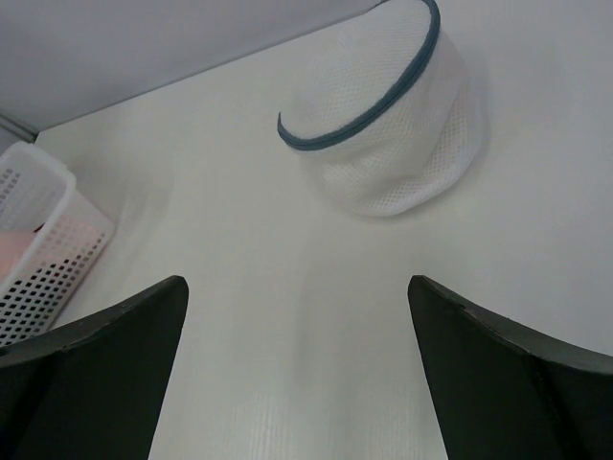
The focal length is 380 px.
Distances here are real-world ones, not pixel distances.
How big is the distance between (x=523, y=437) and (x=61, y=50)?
840 millimetres

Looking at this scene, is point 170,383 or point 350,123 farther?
point 170,383

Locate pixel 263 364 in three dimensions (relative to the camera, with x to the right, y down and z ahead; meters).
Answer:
(-0.042, 0.129, 0.367)

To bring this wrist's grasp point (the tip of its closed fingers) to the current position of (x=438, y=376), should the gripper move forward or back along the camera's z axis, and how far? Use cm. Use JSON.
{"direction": "back", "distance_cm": 2.9}

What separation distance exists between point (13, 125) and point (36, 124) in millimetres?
52

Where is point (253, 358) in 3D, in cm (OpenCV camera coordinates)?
(-5.3, 12.6, 37.4)

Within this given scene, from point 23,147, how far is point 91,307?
284 millimetres

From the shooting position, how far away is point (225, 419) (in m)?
0.360

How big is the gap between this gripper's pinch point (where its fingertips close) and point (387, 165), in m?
0.190

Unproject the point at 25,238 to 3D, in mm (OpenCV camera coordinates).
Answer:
(-413, 7, 545)

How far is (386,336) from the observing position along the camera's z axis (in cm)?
32.6

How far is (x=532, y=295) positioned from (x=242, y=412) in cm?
27.4

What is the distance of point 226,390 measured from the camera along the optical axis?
373 mm

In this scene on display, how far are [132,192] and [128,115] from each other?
0.654 feet

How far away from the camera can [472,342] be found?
3.76 inches

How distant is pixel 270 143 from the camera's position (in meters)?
0.493

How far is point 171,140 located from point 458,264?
1.557 feet

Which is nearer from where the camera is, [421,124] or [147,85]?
[421,124]

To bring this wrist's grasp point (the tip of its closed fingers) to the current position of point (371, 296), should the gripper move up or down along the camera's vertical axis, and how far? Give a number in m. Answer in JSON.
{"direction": "down", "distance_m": 0.038}

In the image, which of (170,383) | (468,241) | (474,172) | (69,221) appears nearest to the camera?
(468,241)

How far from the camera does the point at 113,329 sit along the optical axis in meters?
0.091

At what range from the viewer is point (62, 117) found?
828 millimetres

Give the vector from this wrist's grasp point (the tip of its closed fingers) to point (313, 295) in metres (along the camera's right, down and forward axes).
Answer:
(0.011, 0.042, 0.224)

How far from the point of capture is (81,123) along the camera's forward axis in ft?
2.527

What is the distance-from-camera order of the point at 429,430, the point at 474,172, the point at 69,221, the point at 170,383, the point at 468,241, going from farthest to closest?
the point at 69,221 > the point at 170,383 > the point at 474,172 > the point at 468,241 > the point at 429,430

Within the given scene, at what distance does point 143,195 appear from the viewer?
571 millimetres

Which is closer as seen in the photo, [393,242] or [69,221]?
[393,242]
